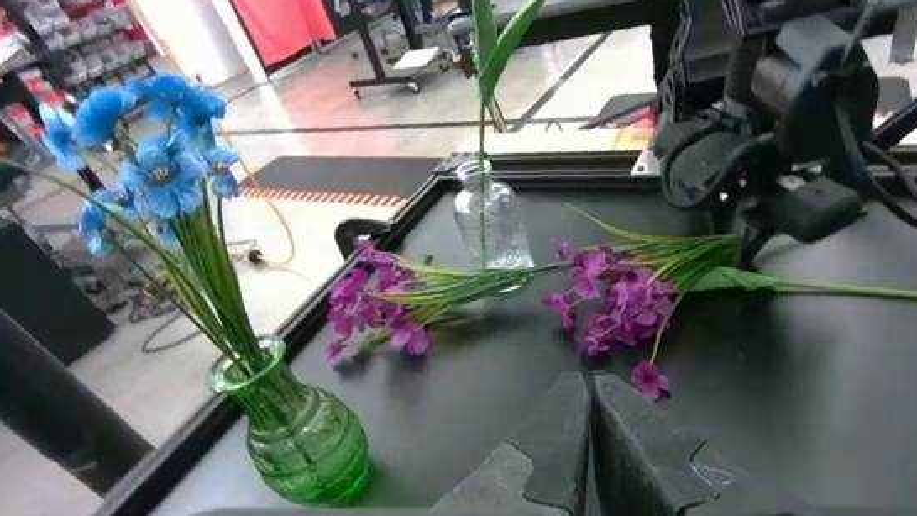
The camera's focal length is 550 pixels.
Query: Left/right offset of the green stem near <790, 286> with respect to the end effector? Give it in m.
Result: From here, 0.209 metres right.
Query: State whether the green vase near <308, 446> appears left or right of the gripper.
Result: My answer: left.
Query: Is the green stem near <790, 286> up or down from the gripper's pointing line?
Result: Move the gripper down.
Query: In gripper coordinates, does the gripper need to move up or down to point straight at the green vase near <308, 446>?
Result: Go down.
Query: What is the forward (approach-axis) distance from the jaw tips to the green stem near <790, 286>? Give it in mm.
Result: Roughly 357 millimetres.
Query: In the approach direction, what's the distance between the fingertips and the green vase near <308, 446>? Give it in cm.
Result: That'd be 21.8 centimetres.
